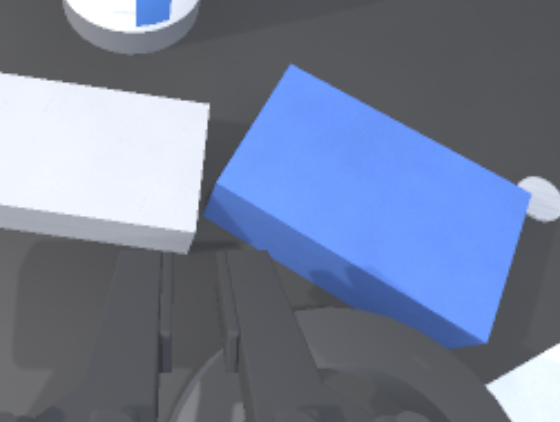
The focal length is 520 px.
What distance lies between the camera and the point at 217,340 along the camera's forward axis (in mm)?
181

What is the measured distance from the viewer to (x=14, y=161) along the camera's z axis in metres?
0.153

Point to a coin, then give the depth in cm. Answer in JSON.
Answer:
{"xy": [543, 199], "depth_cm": 23.3}

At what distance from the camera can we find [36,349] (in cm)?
16.4

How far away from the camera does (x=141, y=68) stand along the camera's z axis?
0.680 ft

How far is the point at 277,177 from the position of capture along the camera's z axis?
6.67 inches

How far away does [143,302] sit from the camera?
0.317 ft

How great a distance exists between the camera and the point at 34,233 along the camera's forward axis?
0.573 ft

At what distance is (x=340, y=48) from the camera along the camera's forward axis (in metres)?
0.237

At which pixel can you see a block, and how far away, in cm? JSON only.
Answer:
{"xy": [373, 211], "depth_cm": 17.4}
